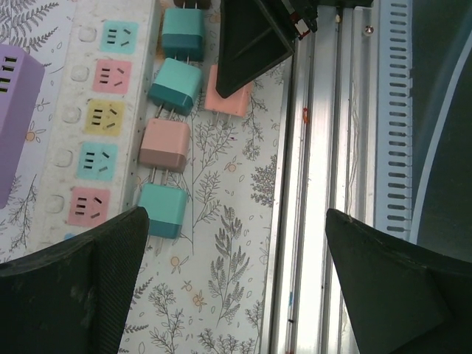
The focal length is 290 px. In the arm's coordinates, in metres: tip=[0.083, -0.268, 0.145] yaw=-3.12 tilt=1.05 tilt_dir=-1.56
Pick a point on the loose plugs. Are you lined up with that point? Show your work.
Loose plugs: pixel (164, 144)
Where the gripper would land if lowered straight down: (235, 221)
Error right in the image ~ -0.066 m
Error up in the image ~ 0.070 m
Image right, in the arm's axes = (cos(yaw), sin(yaw)) = (cos(-3.12), sin(-3.12)) = (-1.000, -0.022)
Image up, in the arm's axes = (-sin(yaw), cos(yaw)) = (0.022, -1.000)
Move = error right * image right + error up * image up = -0.066 * (-1.000, -0.022) + 0.070 * (0.022, -1.000) = (0.068, -0.069) m
Target = tip + move = (0.083, -0.268) + (0.068, -0.069) = (0.151, -0.337) m
Length of the move = sqrt(0.068**2 + (-0.069)**2) = 0.097 m
Lined up (within 0.02 m)? 0.097 >= 0.02, so no
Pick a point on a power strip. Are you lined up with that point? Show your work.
Power strip: pixel (96, 125)
Where the gripper would land if lowered straight down: (235, 221)
Error right in the image ~ -0.129 m
Error up in the image ~ 0.087 m
Image right, in the arm's axes = (cos(yaw), sin(yaw)) = (cos(-3.12), sin(-3.12)) = (-1.000, -0.022)
Image up, in the arm's axes = (-sin(yaw), cos(yaw)) = (0.022, -1.000)
Move = error right * image right + error up * image up = -0.129 * (-1.000, -0.022) + 0.087 * (0.022, -1.000) = (0.131, -0.084) m
Target = tip + move = (0.083, -0.268) + (0.131, -0.084) = (0.214, -0.352) m
Length of the move = sqrt(0.131**2 + (-0.084)**2) = 0.156 m
Lined up (within 0.02 m)? 0.156 >= 0.02, so no
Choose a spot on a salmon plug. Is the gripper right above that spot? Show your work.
Salmon plug: pixel (229, 103)
Where the gripper would land if lowered straight down: (235, 221)
Error right in the image ~ -0.006 m
Error up in the image ~ 0.113 m
Image right, in the arm's axes = (cos(yaw), sin(yaw)) = (cos(-3.12), sin(-3.12)) = (-1.000, -0.022)
Image up, in the arm's axes = (-sin(yaw), cos(yaw)) = (0.022, -1.000)
Move = error right * image right + error up * image up = -0.006 * (-1.000, -0.022) + 0.113 * (0.022, -1.000) = (0.008, -0.113) m
Target = tip + move = (0.083, -0.268) + (0.008, -0.113) = (0.091, -0.381) m
Length of the move = sqrt(0.008**2 + (-0.113)**2) = 0.113 m
Lined up (within 0.02 m)? 0.113 >= 0.02, so no
